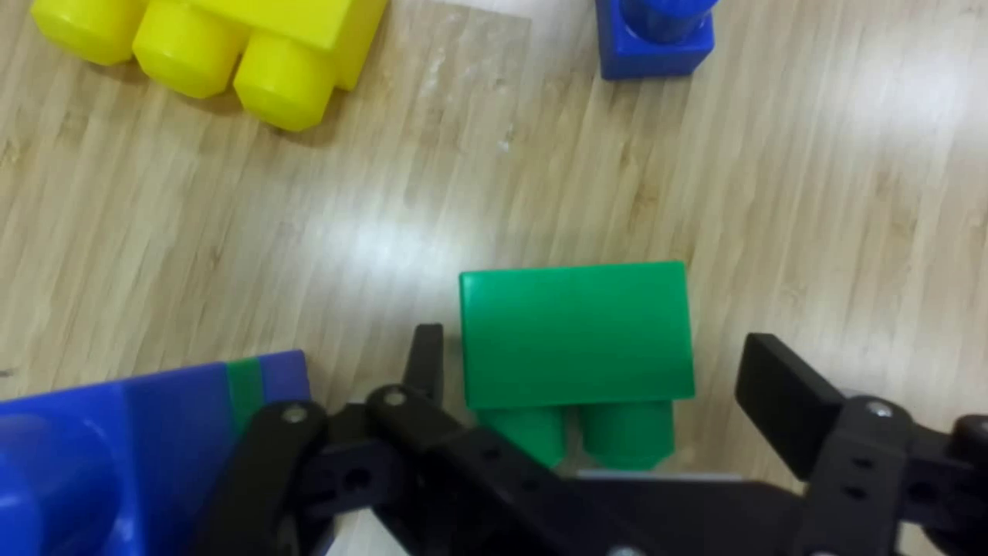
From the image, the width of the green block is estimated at 0.061 meters.
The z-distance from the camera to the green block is 0.151 meters.
